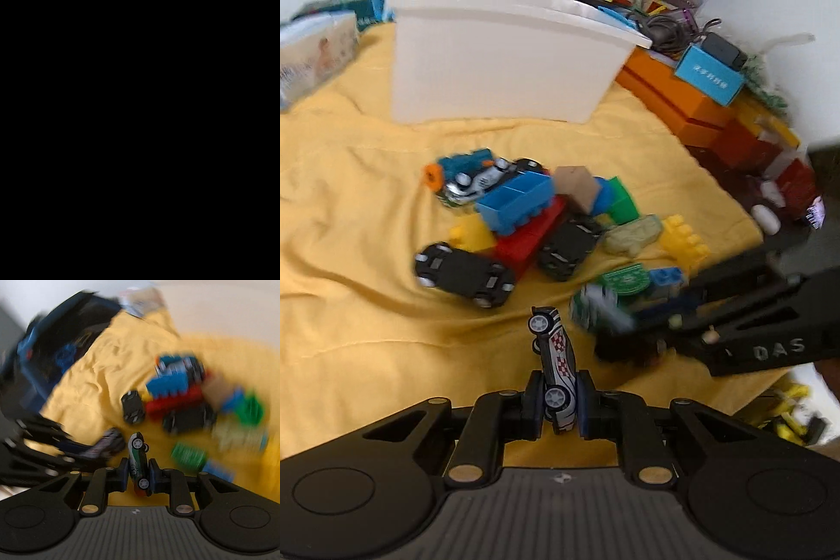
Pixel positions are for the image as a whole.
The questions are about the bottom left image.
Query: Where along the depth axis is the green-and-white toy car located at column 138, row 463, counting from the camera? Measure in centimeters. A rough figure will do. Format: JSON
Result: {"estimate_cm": 12}
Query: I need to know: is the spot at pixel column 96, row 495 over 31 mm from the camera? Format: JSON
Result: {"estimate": true}
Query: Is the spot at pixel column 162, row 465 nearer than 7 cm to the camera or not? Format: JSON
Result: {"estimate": false}
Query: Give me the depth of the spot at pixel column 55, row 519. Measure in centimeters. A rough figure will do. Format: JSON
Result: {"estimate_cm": 4}
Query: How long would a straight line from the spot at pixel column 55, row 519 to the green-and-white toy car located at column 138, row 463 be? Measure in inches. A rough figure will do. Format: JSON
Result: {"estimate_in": 3}
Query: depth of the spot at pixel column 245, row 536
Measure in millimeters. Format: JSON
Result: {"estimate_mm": 35}
